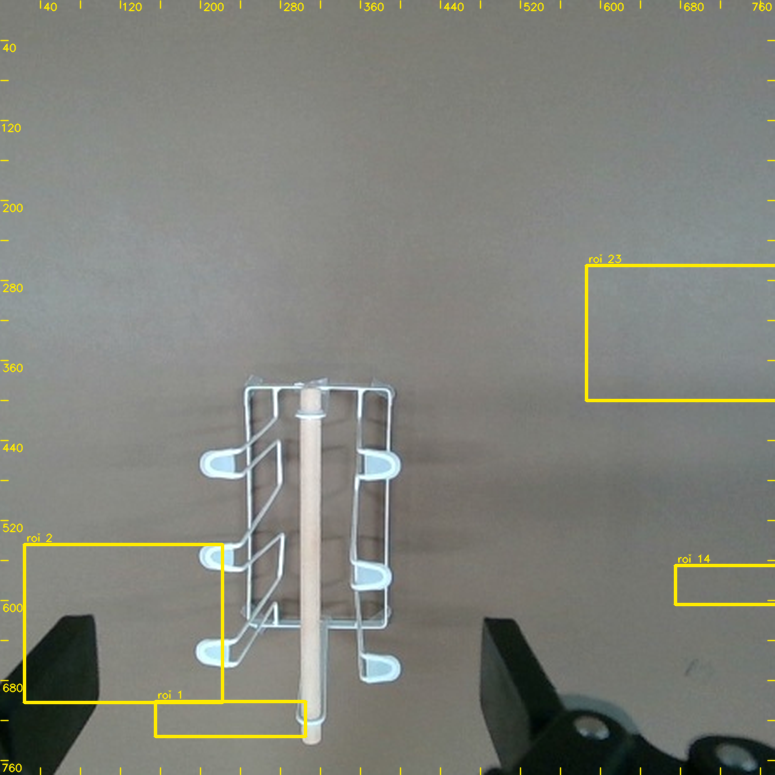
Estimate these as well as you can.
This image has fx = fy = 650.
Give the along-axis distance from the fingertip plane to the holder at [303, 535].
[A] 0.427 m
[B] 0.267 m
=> B
